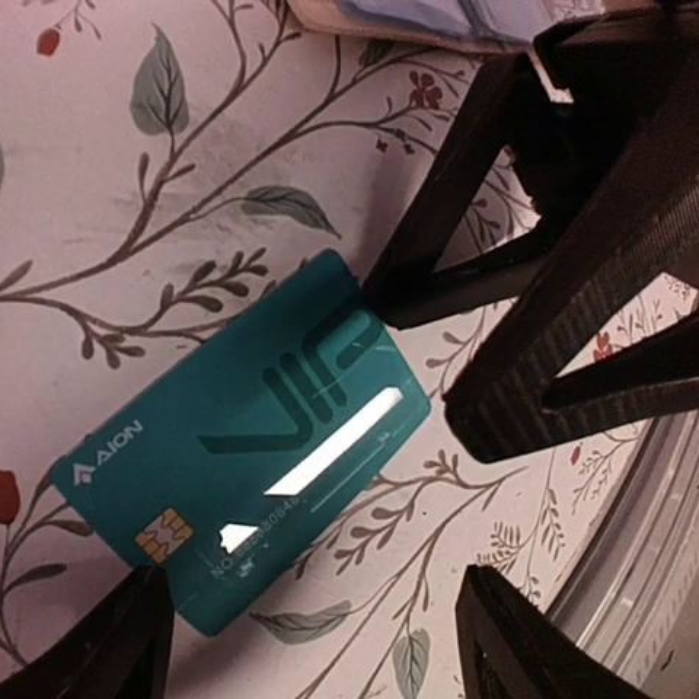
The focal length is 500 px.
What left-right shift would put the TCP in line with the teal credit card at pixel (x=232, y=462)? Answer: 0.7 in to the left.
What up/down adjustment of the end effector, in its own frame, centers it on the teal credit card at pixel (x=232, y=462)? Answer: 0.7 in up.
How much distance separates the camera from the teal credit card at pixel (x=232, y=462)? Answer: 4.2 in.
